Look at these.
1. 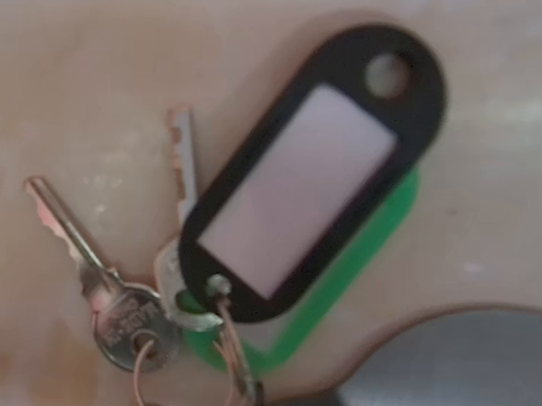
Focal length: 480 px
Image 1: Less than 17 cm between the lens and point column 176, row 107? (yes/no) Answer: Yes
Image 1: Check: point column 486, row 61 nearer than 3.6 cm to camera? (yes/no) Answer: No
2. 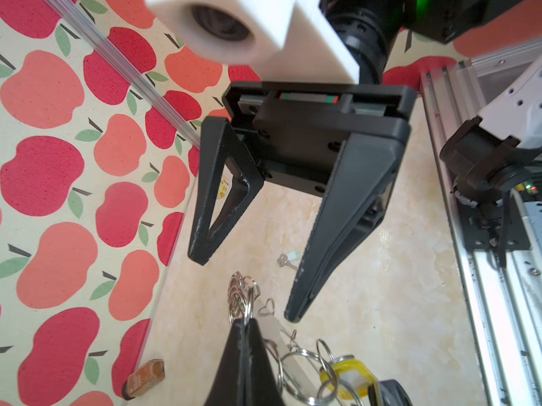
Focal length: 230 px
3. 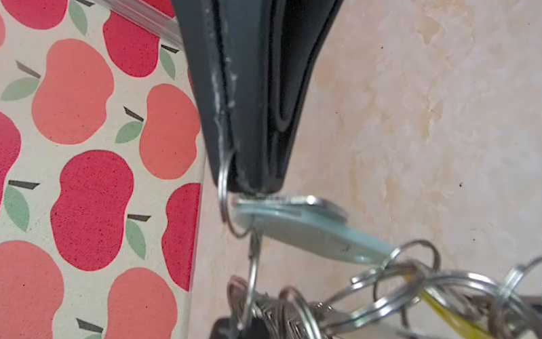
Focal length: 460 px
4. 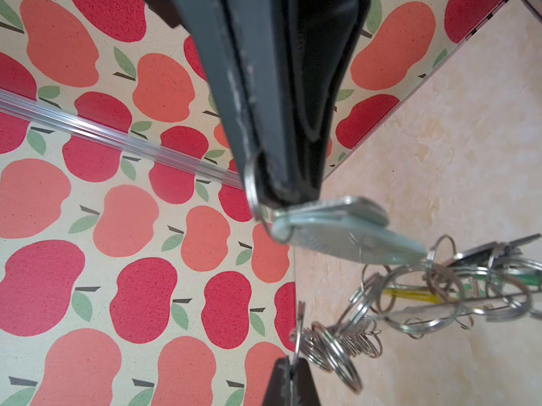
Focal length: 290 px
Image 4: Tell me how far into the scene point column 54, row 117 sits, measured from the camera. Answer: The depth is 76.3 cm.
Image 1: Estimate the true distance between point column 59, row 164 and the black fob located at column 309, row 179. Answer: Just about 4.4 cm.
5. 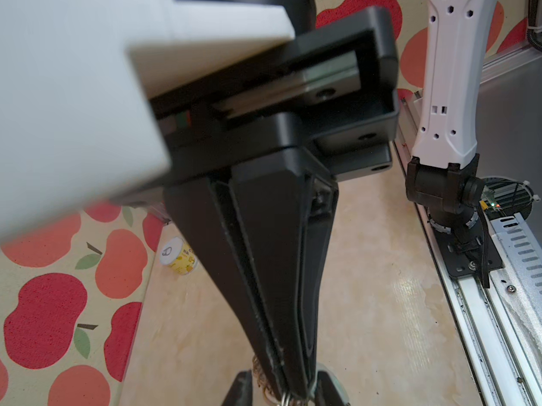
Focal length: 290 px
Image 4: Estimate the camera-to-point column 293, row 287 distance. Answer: Point column 293, row 287 sits about 87.8 cm away.
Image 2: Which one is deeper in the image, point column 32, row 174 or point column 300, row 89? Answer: Point column 32, row 174 is further away.
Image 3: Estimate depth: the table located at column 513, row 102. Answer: Maybe 50.3 cm.
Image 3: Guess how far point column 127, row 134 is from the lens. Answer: 83.8 cm, roughly.
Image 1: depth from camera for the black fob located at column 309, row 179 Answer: Maybe 8.9 cm.
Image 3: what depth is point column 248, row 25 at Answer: It's about 8.6 cm away.
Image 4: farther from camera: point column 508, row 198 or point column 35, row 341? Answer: Point column 35, row 341 lies farther out.
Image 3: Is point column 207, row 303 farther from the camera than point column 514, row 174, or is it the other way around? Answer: Point column 207, row 303 lies farther out.
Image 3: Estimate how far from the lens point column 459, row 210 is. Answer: Maybe 51.8 cm.
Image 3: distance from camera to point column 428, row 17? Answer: I'd say 60.7 cm.
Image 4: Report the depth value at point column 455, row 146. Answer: About 47.5 cm from the camera.
